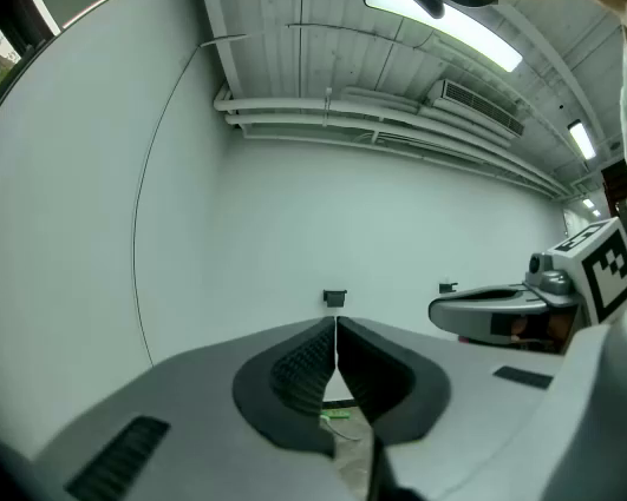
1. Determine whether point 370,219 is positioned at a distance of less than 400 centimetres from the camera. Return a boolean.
True
